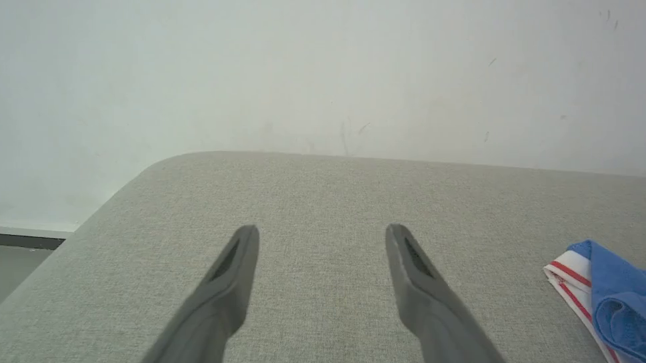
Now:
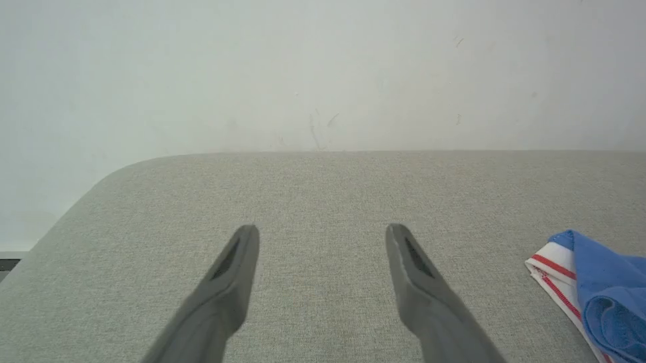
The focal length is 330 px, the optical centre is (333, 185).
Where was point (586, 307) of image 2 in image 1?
[597, 308]
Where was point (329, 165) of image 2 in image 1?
[359, 169]
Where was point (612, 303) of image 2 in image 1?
[622, 306]
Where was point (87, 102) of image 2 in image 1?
[139, 97]
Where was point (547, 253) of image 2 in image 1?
[565, 260]
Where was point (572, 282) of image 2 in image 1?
[587, 289]
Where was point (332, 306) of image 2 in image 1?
[358, 291]
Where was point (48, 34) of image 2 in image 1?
[111, 33]
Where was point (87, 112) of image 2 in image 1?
[137, 106]
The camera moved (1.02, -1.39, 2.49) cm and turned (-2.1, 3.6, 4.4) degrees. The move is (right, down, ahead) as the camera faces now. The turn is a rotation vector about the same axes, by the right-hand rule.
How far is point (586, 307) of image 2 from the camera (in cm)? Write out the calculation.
Match in image 1: (597, 308)
Lens distortion: too large to triangulate
Estimated depth ≈ 19.4 cm
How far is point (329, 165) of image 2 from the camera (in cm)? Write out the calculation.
Match in image 1: (359, 169)
Lens distortion: small
Without the rotation = (359, 169) rotated by (2.1, -3.6, -4.4) degrees = (337, 156)
Shift in y = 156 − 165 = -9 px, too small to triangulate
Estimated depth ≈ 41.2 cm
